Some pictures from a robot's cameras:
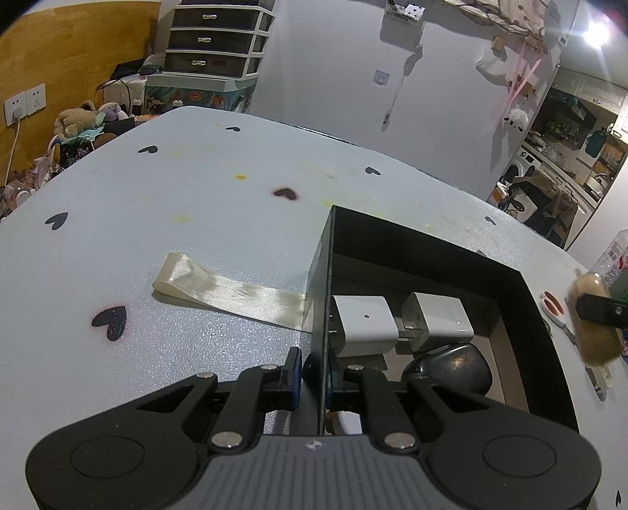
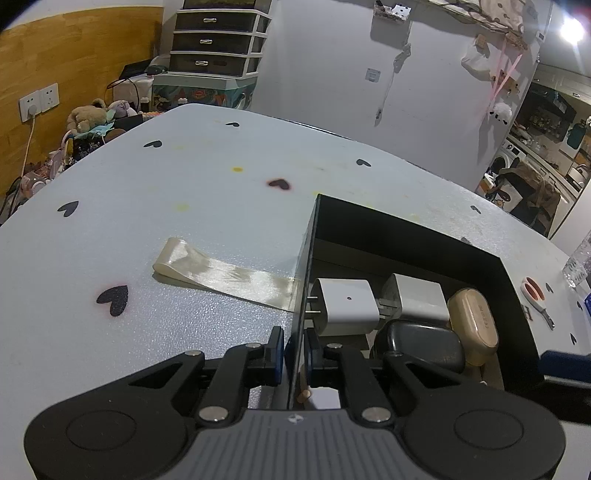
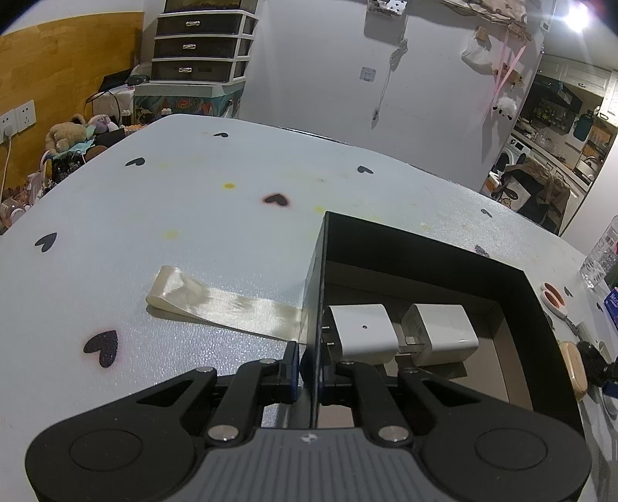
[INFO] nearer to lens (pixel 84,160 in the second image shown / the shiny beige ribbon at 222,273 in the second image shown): shiny beige ribbon at 222,273 in the second image shown
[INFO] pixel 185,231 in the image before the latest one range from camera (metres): 0.250
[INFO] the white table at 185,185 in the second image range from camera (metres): 0.301
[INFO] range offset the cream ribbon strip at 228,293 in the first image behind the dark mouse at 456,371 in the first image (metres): 0.038
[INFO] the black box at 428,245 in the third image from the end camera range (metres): 0.228
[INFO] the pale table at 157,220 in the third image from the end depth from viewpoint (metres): 0.250
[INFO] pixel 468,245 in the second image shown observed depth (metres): 0.222
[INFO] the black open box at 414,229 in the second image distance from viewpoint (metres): 0.221
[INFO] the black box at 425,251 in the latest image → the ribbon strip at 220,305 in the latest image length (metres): 0.164
